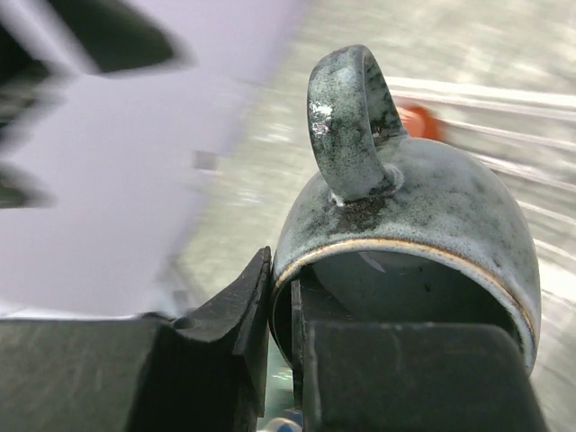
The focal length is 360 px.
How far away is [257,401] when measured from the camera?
7.9cm

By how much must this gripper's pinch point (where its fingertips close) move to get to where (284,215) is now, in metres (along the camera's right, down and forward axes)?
(-0.011, -0.016, 0.434)

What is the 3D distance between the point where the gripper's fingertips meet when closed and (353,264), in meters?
0.033

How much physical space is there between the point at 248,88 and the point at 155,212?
346 millimetres

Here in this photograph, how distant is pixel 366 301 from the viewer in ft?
0.514

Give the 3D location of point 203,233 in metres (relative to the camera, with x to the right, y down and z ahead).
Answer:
(-0.192, 0.041, 0.747)

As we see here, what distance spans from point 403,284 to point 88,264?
0.749 meters

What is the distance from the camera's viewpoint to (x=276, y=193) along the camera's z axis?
617 mm

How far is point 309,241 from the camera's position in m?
0.106

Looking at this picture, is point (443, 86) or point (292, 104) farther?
point (292, 104)

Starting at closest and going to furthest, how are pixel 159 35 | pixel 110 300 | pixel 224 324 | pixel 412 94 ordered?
1. pixel 224 324
2. pixel 159 35
3. pixel 412 94
4. pixel 110 300

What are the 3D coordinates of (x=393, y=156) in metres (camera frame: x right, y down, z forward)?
(0.032, -0.019, 0.116)

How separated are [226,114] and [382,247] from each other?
75.1 cm

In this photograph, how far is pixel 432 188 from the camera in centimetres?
10.3

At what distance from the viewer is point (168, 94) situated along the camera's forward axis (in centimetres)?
70.7

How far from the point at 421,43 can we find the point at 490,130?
18.7 centimetres

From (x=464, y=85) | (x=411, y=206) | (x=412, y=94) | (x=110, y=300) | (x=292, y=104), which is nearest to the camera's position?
(x=411, y=206)

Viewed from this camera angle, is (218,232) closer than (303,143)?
No

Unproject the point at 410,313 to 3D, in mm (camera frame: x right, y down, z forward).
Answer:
(51, 44, 156)

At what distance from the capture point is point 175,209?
79.4 centimetres

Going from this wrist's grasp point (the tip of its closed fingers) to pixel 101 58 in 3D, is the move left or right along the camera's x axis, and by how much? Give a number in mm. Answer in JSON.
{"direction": "left", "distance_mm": 91}

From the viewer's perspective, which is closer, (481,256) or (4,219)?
(481,256)

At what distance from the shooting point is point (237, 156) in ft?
2.466

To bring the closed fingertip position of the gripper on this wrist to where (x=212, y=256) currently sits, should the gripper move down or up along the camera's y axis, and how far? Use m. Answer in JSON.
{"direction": "down", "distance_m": 0.064}

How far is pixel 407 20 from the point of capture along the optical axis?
529 millimetres

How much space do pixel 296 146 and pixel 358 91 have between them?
1.765 feet

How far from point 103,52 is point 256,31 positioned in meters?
0.675
